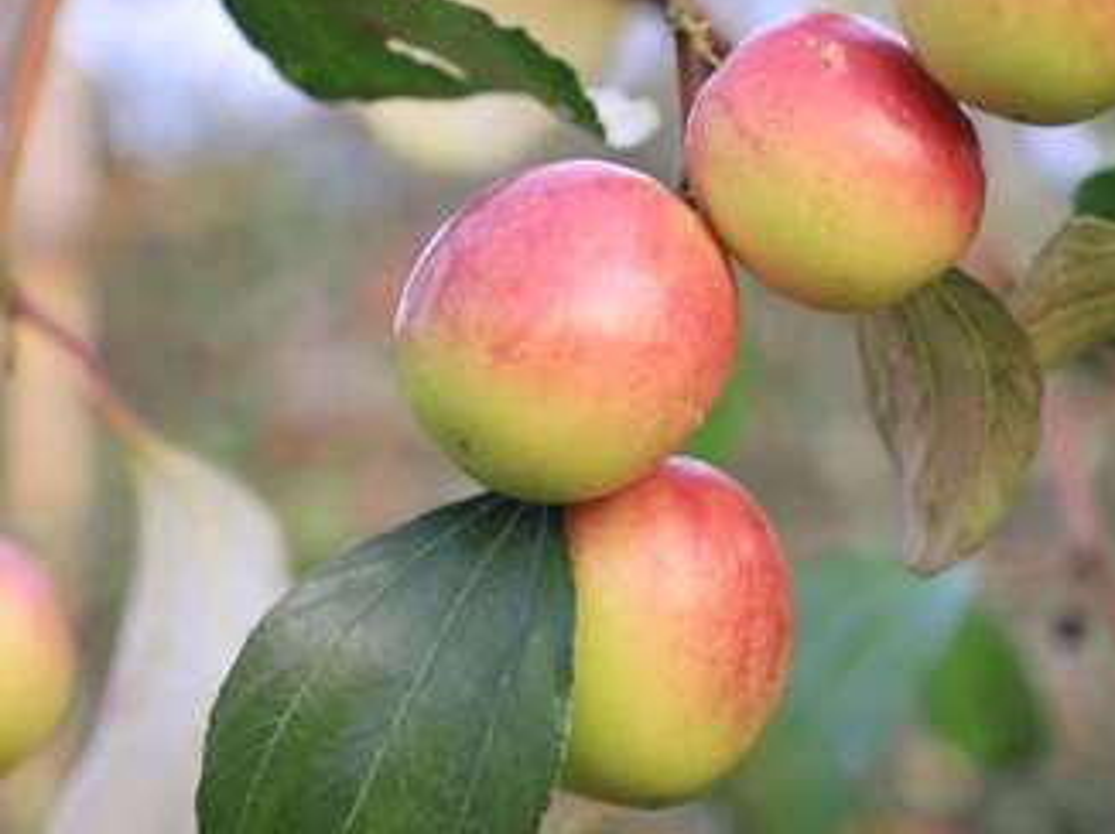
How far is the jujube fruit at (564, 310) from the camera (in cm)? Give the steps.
Opposite edges: (392, 331), (738, 331)
True size ≈ 3.6 cm
Size in the image = 738 - 392 = 346 px
Focal length ≈ 6150 px
Depth = focal length * true size / size in the image = 6150 * 3.6 / 346 = 64.0 cm
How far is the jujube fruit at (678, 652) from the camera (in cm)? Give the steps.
Opposite edges: (682, 457), (674, 803)
True size ≈ 3.7 cm
Size in the image = sqrt((682 - 674)^2 + (803 - 457)^2) = 346 px
Depth = focal length * true size / size in the image = 6150 * 3.7 / 346 = 65.8 cm
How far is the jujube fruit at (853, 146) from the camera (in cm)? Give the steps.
Opposite edges: (834, 13), (834, 312)
True size ≈ 3.2 cm
Size in the image = 312 - 13 = 299 px
Depth = focal length * true size / size in the image = 6150 * 3.2 / 299 = 65.8 cm
